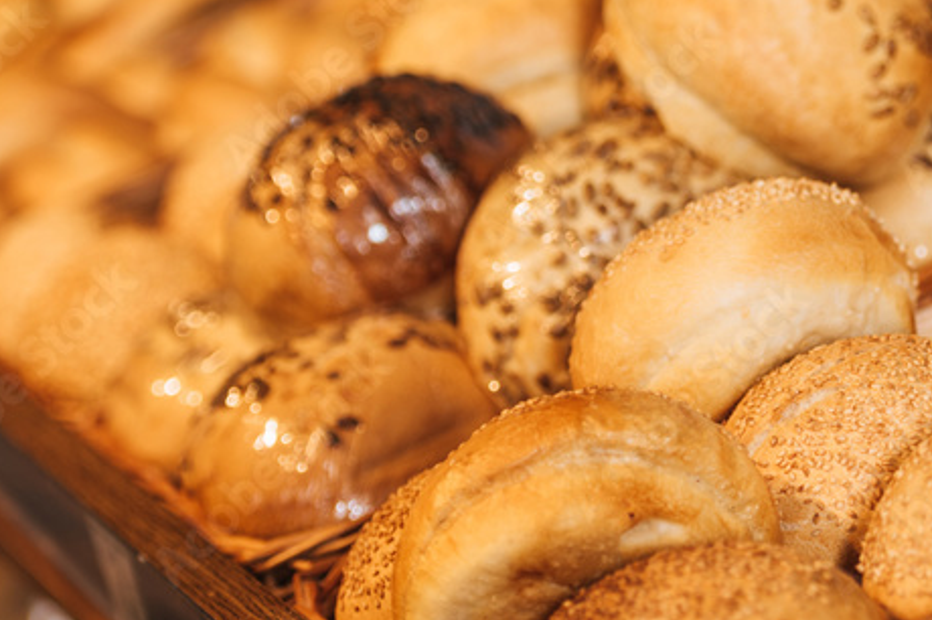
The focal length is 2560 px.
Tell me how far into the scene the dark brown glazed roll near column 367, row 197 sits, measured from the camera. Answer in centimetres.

80.4 cm

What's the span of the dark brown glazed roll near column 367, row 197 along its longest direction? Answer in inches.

4.0 in

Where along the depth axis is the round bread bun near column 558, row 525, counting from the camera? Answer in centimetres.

59.9 cm

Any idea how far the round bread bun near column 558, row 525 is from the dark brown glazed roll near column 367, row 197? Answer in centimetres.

23.1 cm

